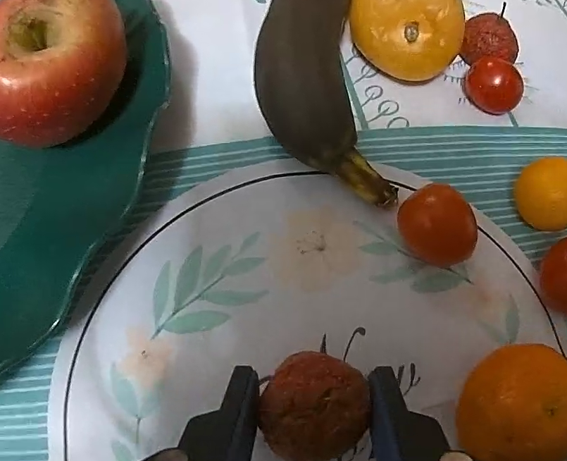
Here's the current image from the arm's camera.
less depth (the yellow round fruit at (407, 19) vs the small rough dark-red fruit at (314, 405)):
The small rough dark-red fruit
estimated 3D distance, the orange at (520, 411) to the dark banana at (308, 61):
138 millimeters
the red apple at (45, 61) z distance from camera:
116 millimeters
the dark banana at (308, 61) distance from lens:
154 millimeters
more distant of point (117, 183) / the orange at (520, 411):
Point (117, 183)
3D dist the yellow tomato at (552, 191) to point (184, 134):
148 millimeters
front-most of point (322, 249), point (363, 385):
Point (363, 385)
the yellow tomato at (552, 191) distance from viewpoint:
146 millimeters
